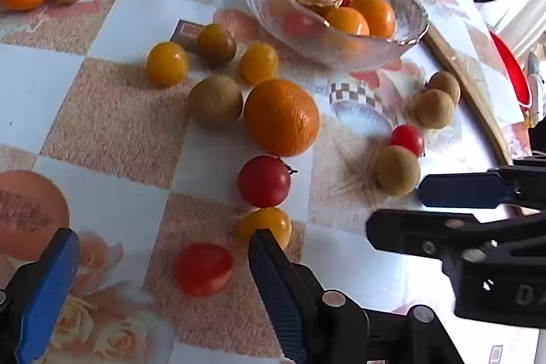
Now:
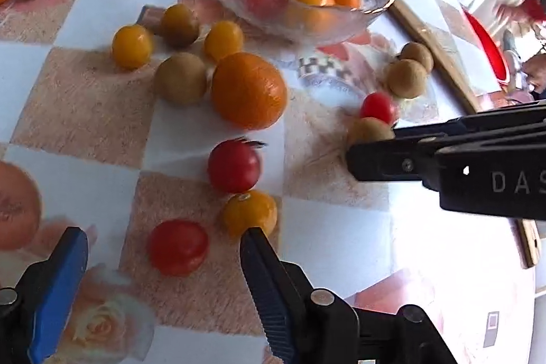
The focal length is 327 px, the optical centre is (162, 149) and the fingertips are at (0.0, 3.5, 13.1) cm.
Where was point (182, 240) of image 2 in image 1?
[207, 262]
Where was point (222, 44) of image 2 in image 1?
[257, 67]
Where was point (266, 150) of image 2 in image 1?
[294, 176]
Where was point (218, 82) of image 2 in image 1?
[252, 107]
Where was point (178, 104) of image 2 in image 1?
[211, 126]
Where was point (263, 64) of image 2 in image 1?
[297, 92]
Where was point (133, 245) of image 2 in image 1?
[158, 264]
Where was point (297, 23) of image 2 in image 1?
[333, 49]
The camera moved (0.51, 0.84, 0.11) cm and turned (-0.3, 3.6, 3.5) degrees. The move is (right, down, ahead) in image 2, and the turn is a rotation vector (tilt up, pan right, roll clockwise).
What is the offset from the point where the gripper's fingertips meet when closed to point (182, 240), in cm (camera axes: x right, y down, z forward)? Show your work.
Match in image 1: (207, 262)
Lens distortion: too large to triangulate
Estimated depth ≈ 11.4 cm
Right of the camera = (x - centre x) * depth / focal length = (182 - 162) * 11.4 / 327 = 0.7 cm
Down from the camera = (y - centre y) * depth / focal length = (240 - 149) * 11.4 / 327 = 3.2 cm
Offset = (right, down, depth) - fingertips = (0.7, 3.2, 11.4) - (0.0, 3.5, 13.1) = (0.7, -0.3, -1.7) cm
If I closed now, would that point be between the fingertips? yes
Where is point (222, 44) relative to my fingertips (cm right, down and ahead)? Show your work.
Match in image 1: (257, 67)
Lens distortion: small
With the camera's turn undone = (257, 67) rotated by (0.3, -3.6, -3.5) degrees = (230, 62)
Shift in y = 62 - 44 = 18 px
Pixels from centre = 62 - 149 = -87 px
Depth = (focal length * move down - pixels from centre * move ahead) / shift = (327 * 0.84 - (-87) * 0.11) / 18 = (274.68 - (-9.57)) / 18 = 284.25 / 18 = 15.8 cm
Right of the camera ≈ 3.1 cm
Down from the camera ≈ -5.3 cm
Offset = (right, down, depth) - fingertips = (3.1, -5.3, 15.8) - (0.0, 3.5, 13.1) = (3.1, -8.8, 2.7) cm
If I closed now, would that point be between the fingertips? no
